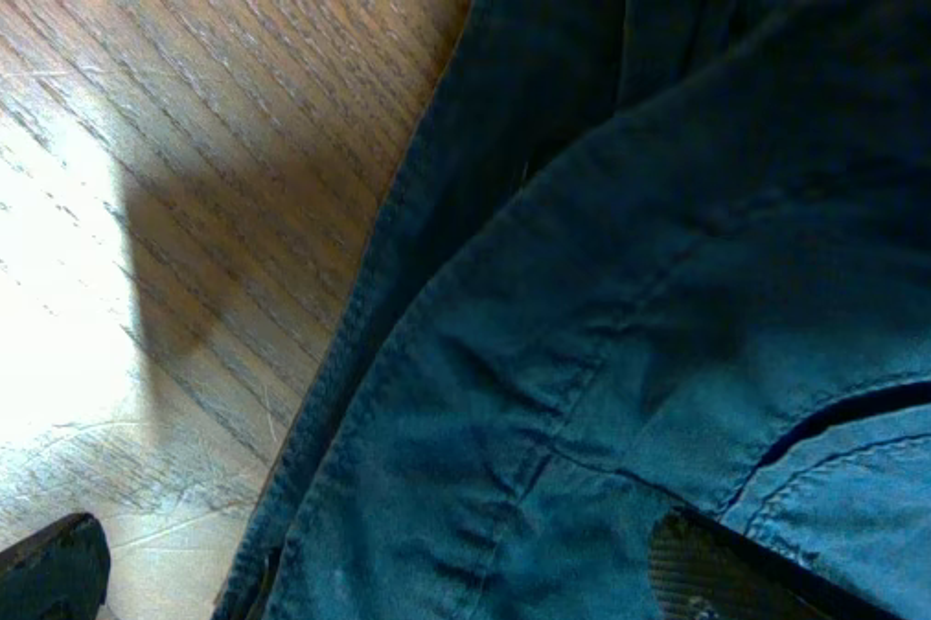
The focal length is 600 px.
Input: Is the separation between the cloth at (652, 333) and the tool tip below 20cm? Answer yes or no.
Output: yes
